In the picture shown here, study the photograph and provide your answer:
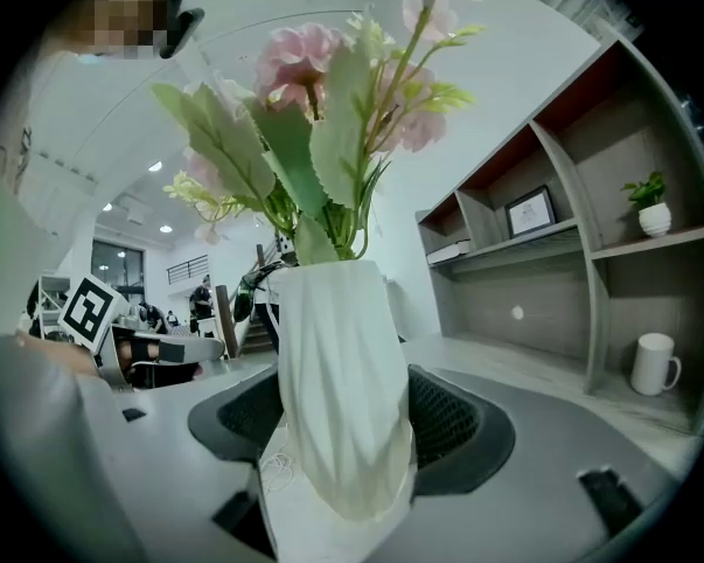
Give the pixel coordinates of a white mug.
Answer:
(652, 365)

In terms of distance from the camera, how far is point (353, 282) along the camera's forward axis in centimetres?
7.4

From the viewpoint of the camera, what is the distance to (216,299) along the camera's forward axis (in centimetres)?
252.4

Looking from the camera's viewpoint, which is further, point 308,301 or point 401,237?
point 401,237

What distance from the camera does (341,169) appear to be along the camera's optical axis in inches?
2.81

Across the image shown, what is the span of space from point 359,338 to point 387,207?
1.532 metres

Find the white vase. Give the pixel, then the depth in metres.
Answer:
[339, 359], 0.067 metres

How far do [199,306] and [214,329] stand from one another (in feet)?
1.795

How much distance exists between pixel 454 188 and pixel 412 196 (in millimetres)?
536

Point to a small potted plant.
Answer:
[647,204]

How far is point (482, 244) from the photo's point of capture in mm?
465

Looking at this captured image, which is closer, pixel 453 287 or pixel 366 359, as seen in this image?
pixel 366 359

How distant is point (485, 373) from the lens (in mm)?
390

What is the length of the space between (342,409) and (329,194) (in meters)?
0.094

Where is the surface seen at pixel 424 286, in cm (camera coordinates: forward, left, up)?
(111.1, -47.5, -3.4)

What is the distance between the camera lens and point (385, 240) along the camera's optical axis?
1.669 m

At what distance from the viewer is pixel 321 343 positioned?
6.8cm

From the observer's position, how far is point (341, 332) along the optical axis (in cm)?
6.9

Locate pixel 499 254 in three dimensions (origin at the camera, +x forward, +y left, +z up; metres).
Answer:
(0.492, -0.493, 0.094)

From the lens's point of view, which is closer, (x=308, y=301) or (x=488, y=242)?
(x=308, y=301)
